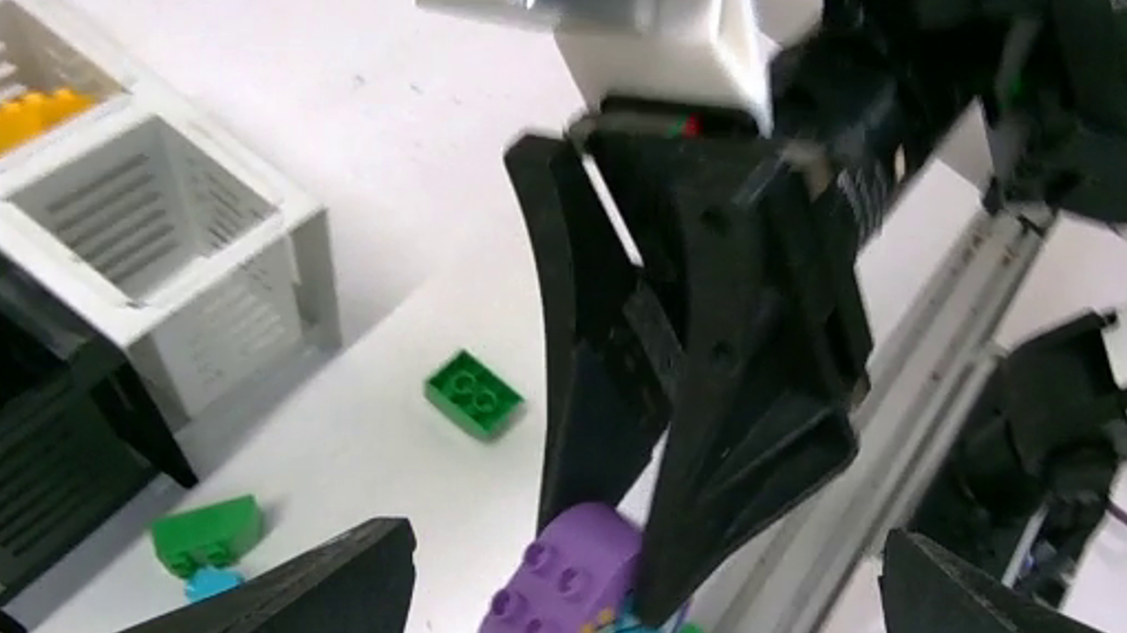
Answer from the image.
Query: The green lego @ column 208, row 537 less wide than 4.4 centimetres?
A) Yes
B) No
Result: A)
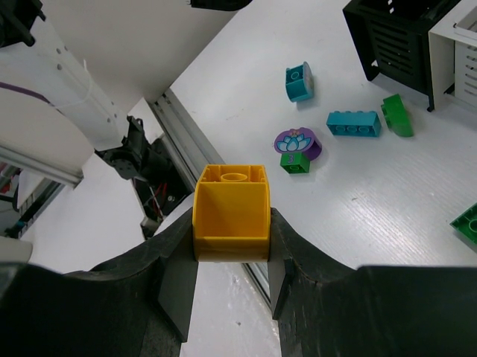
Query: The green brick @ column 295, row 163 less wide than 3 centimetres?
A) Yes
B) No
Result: B)
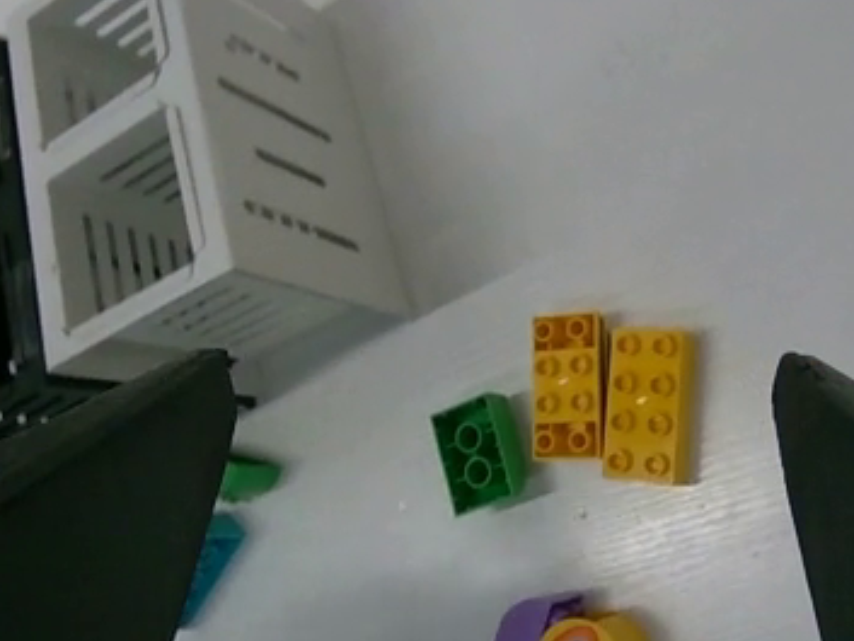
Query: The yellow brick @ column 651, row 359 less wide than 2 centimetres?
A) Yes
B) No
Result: B)
